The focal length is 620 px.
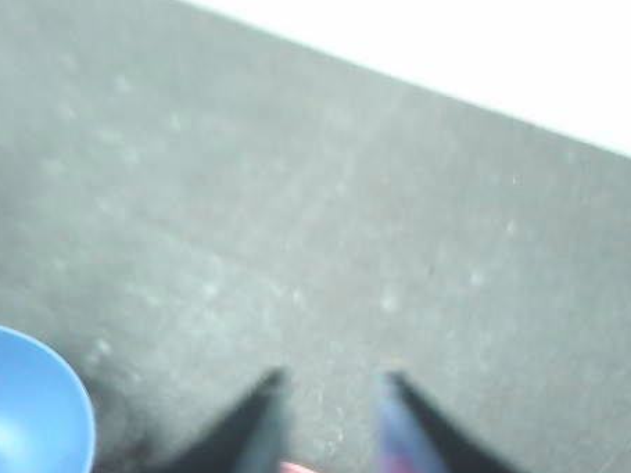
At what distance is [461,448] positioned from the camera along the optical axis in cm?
9.2

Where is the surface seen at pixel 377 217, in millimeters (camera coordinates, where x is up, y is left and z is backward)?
(18, -58, -582)

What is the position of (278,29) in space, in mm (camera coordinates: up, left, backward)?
(257, 46, -791)

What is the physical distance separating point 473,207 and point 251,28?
1.216 ft

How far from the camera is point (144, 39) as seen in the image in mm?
734

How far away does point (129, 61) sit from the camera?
0.70m

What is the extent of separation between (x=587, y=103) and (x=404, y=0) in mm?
235

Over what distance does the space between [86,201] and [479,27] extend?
1.481 feet

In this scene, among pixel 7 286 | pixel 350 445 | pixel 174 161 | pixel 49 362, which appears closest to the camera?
pixel 49 362

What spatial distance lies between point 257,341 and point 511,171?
1.148 feet

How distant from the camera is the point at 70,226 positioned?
0.52 metres

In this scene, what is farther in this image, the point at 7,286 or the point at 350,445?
the point at 7,286

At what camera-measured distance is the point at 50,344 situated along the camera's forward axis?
44.0 cm

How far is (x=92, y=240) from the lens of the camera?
511mm

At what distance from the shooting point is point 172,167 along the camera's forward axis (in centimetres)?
59.0

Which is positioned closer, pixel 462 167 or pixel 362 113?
pixel 462 167

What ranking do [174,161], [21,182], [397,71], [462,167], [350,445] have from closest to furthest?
[350,445] < [21,182] < [174,161] < [462,167] < [397,71]

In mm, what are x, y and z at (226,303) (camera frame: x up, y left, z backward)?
(-52, 69, -487)

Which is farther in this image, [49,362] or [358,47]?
[358,47]

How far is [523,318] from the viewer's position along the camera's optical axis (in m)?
0.52

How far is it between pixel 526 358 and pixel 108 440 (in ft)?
1.03

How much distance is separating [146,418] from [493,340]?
270 millimetres

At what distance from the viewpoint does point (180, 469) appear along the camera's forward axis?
0.281 ft
